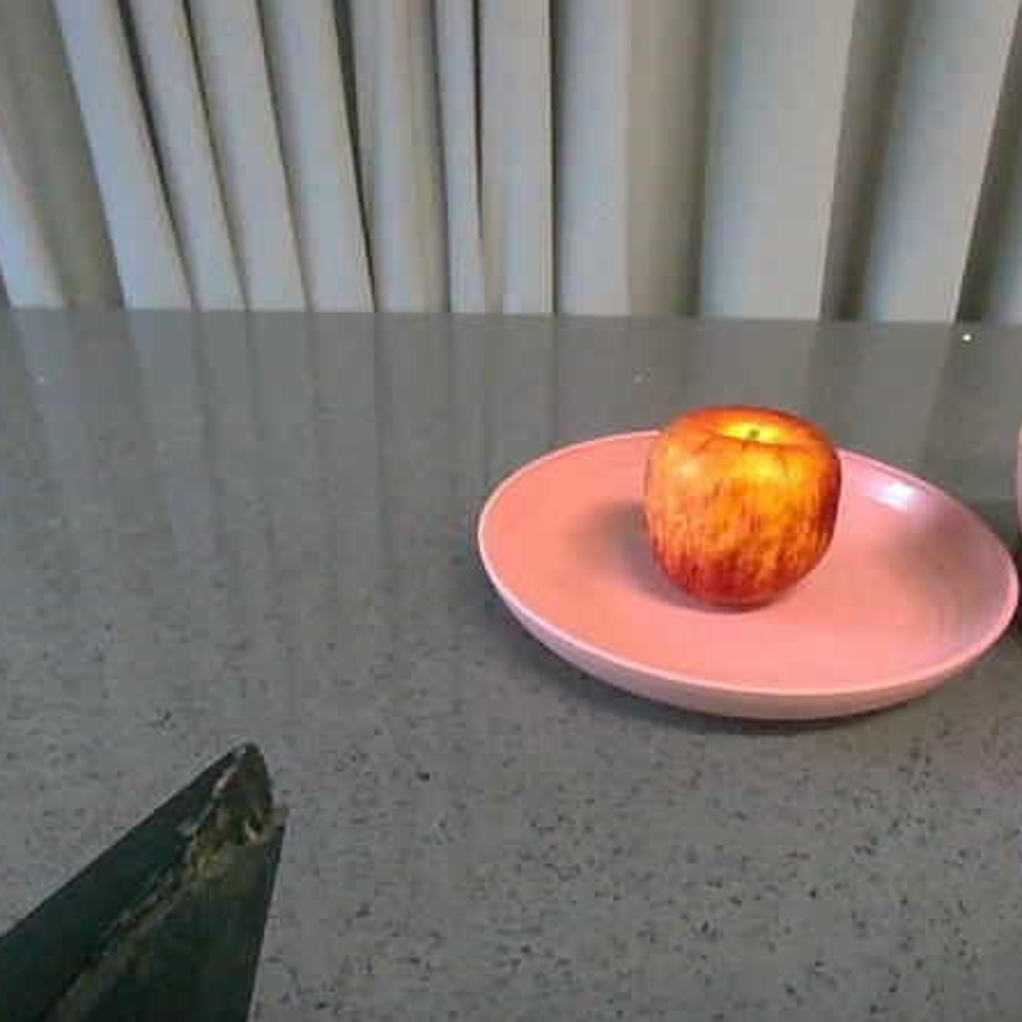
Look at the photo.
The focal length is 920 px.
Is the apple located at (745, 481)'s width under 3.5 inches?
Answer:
yes
